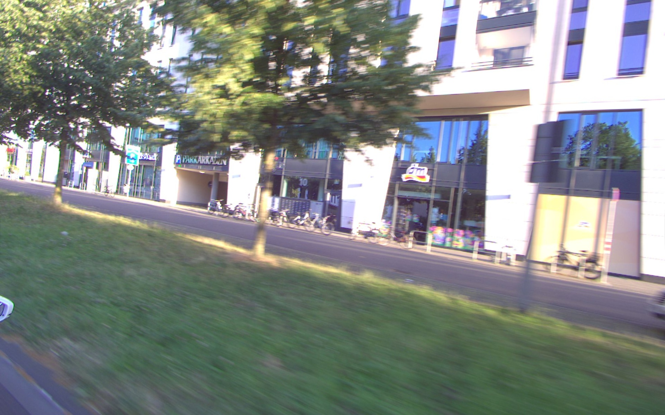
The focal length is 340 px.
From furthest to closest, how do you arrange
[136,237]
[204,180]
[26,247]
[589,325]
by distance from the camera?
[204,180]
[136,237]
[26,247]
[589,325]

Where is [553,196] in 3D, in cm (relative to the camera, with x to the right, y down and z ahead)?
(1019, -91, 1583)

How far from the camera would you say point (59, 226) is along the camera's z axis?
937 cm

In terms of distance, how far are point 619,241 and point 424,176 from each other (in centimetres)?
893

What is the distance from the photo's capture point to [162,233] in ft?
32.3

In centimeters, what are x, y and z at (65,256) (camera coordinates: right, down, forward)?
(-481, 69, 613)

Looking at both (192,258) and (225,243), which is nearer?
(192,258)

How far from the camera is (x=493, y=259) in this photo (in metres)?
15.7

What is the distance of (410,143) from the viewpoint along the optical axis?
7.74 m

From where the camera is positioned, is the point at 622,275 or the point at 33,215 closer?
the point at 33,215

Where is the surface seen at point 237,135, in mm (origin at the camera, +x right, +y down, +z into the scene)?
(-1668, -1349, 5884)

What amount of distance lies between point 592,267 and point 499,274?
392cm

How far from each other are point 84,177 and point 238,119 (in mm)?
41862

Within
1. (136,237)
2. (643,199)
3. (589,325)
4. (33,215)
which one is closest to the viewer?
(589,325)

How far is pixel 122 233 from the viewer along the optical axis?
8.81 metres

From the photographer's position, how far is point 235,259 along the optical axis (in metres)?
7.15

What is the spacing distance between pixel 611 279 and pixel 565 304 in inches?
311

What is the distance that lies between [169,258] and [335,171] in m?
15.8

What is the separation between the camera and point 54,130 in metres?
12.4

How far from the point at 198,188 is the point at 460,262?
91.3 ft

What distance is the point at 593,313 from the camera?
24.0ft

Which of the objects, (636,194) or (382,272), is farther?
(636,194)

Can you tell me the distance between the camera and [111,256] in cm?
650
